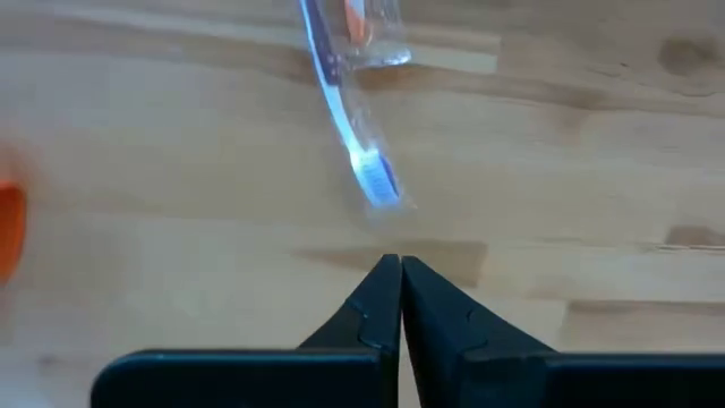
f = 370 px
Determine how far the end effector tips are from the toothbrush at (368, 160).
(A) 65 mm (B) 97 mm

(B)

